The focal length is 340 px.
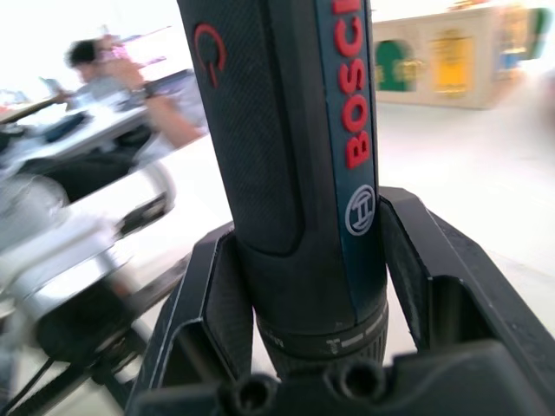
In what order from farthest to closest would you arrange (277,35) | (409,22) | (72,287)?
(409,22), (72,287), (277,35)

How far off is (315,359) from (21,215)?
0.153 meters

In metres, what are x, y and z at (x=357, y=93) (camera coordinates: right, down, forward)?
(0.015, -0.021, 0.062)

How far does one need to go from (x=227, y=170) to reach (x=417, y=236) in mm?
40

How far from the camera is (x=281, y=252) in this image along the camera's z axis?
7.1cm

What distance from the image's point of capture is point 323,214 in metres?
0.066

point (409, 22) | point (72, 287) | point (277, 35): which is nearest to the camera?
point (277, 35)

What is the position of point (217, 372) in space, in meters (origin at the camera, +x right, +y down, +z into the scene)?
(-0.012, 0.032, 0.064)

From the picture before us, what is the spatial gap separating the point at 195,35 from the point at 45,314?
133 millimetres

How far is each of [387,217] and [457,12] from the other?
0.473 metres

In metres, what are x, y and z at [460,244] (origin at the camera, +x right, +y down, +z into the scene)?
(0.034, 0.007, 0.062)

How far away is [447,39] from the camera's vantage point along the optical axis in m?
0.443

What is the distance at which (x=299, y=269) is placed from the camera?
0.071m

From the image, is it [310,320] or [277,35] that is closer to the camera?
[277,35]

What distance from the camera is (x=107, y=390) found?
146mm

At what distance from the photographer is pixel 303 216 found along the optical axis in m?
0.066

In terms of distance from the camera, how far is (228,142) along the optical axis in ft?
0.218

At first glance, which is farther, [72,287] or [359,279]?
[72,287]

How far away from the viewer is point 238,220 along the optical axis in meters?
0.075

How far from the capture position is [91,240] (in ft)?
0.455

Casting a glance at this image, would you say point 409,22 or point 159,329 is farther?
point 409,22

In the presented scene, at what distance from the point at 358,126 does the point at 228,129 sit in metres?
0.025

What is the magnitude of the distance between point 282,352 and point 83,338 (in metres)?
0.111
